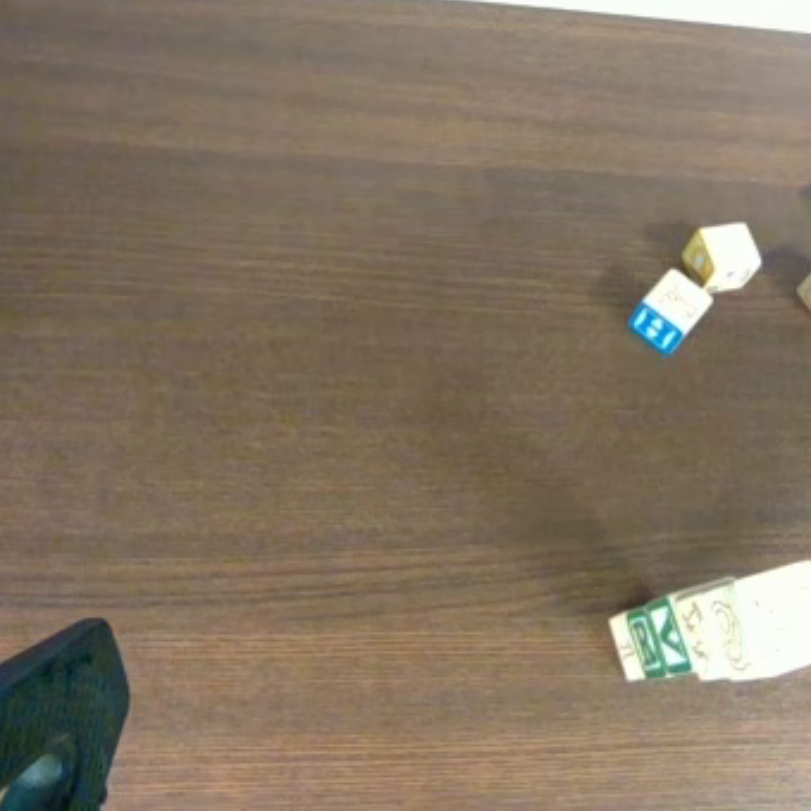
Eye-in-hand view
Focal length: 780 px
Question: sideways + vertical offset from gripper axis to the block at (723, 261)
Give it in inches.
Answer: right by 4.9, down by 2.5

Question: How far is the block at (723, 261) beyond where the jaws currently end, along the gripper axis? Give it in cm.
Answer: 36.7

